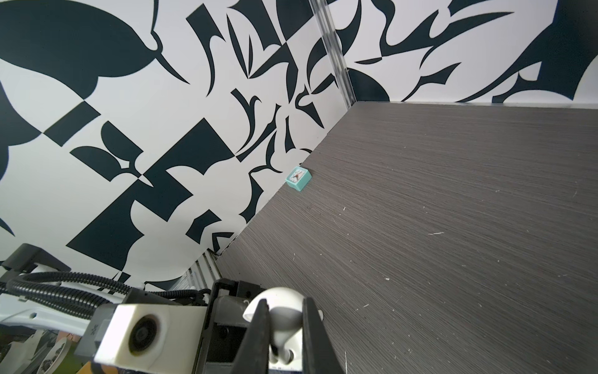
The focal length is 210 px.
the spot at pixel [476, 59] observed depth:
472 mm
lens-to-spot at pixel [255, 179] distance:
712 mm
nearer of the spot at pixel [393, 335] and the spot at pixel [292, 108]:
the spot at pixel [393, 335]
the spot at pixel [290, 48] camera depth:
646 mm
distance from the spot at pixel [462, 246] to the spot at pixel [290, 48]:
643 mm
the spot at pixel [354, 177] / the spot at pixel [476, 59] distance:
357 mm
depth at the spot at pixel [462, 246]:
342 mm
